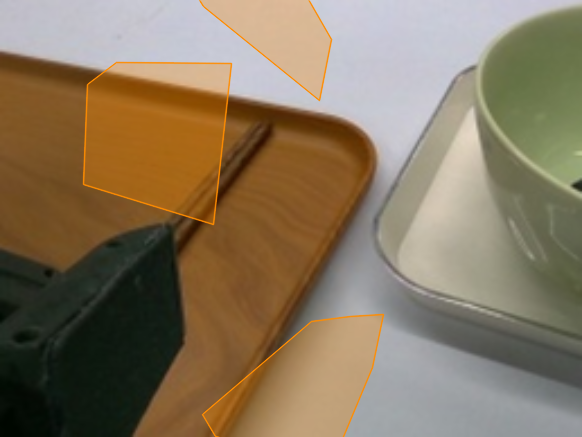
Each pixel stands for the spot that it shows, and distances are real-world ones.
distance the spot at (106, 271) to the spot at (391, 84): 9.1 in
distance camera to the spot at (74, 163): 10.4 in
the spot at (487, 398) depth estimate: 6.1 in
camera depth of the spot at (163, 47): 13.5 in
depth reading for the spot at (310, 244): 8.1 in
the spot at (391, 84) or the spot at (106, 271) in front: the spot at (106, 271)
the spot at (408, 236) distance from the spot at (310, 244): 1.5 in
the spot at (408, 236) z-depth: 7.9 in
